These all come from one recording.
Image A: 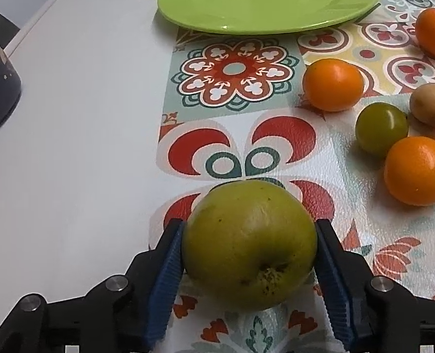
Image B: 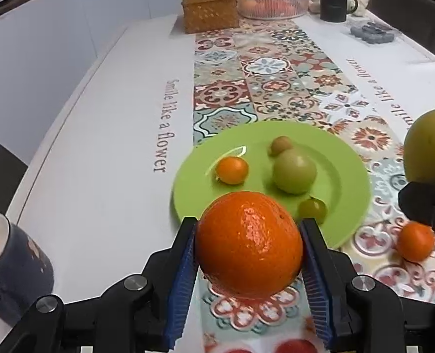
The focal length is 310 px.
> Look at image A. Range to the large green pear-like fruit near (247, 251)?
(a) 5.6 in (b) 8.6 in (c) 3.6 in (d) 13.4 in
(c)
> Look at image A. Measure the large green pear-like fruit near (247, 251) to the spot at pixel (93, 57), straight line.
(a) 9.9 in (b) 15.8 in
(a)
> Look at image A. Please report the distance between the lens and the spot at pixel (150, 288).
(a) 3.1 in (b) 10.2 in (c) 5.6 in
(a)
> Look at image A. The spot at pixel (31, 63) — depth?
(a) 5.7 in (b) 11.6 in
(b)
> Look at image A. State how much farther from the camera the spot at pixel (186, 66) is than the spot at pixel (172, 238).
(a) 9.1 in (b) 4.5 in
(b)
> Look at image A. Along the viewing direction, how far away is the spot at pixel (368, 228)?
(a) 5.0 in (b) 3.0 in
(a)
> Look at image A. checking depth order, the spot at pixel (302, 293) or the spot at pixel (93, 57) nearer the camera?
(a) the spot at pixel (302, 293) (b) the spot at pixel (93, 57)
(a)
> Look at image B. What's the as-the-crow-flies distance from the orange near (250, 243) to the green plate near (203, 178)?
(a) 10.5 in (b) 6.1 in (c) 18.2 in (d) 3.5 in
(a)
